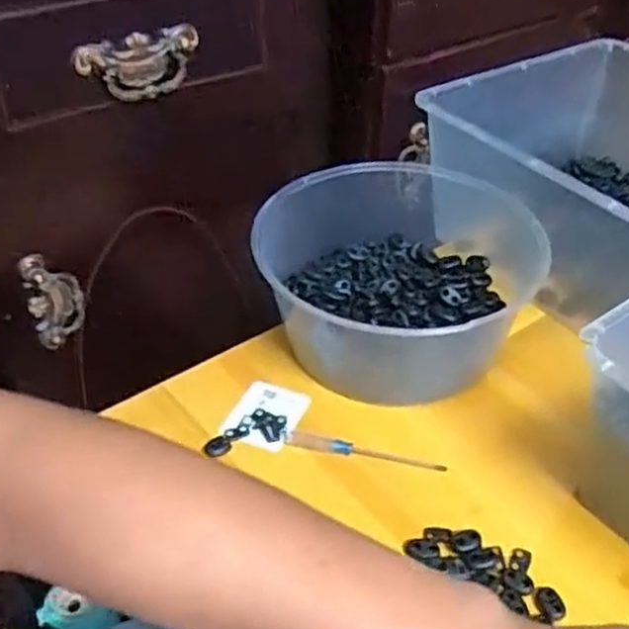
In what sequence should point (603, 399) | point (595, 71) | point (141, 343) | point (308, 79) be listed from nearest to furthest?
point (603, 399)
point (308, 79)
point (141, 343)
point (595, 71)

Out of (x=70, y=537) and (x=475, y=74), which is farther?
(x=475, y=74)

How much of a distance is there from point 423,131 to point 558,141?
24.0cm

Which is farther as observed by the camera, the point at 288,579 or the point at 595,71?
the point at 595,71

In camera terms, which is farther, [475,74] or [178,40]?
[475,74]

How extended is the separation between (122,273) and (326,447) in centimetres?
26.1

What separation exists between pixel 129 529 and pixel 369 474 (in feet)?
0.783

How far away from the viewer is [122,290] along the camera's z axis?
2.252 ft

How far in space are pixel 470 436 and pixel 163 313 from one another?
320mm

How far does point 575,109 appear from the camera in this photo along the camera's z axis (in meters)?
0.825

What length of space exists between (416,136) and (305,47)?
0.468ft

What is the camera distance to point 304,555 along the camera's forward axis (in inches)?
12.07

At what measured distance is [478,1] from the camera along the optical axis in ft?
2.170

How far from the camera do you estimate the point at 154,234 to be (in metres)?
0.665

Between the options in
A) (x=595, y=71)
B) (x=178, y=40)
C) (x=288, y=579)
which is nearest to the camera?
(x=288, y=579)

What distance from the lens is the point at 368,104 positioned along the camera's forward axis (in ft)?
2.259

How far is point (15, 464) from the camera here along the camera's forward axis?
310mm

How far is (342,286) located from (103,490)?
33.8 centimetres

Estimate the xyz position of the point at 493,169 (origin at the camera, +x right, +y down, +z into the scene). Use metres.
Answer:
(0.158, -0.127, 0.646)

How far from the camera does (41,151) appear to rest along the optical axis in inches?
21.41

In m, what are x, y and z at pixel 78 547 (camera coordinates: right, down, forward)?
(-0.098, 0.098, 0.317)

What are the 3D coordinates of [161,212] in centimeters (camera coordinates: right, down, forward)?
(-12.9, -8.7, 65.4)

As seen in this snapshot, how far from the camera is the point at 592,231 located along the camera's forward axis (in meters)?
0.668
